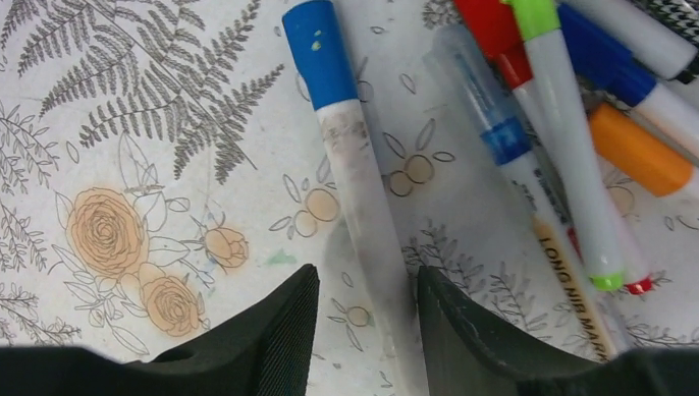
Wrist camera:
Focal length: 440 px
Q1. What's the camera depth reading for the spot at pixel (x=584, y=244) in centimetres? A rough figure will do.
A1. 12 cm

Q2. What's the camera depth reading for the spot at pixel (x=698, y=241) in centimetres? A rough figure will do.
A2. 12 cm

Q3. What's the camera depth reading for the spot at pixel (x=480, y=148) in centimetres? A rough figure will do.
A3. 14 cm

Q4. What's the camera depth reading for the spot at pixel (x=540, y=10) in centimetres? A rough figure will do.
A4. 11 cm

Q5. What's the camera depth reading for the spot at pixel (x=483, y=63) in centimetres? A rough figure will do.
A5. 13 cm

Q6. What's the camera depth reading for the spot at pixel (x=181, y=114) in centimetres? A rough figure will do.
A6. 17 cm

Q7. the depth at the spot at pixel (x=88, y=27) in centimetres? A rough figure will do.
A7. 17 cm

